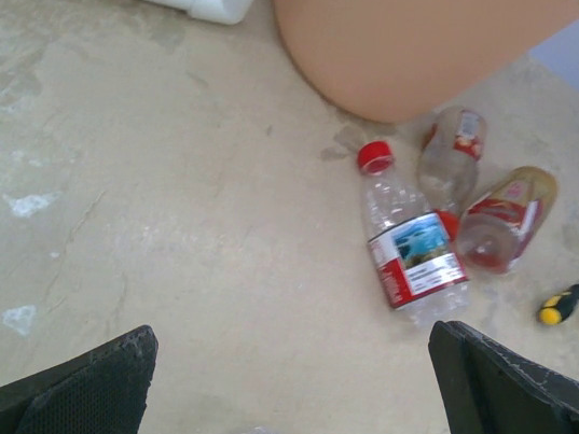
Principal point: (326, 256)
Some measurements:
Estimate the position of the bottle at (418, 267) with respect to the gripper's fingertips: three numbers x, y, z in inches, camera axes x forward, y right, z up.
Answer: (9.3, 3.3, 0.6)
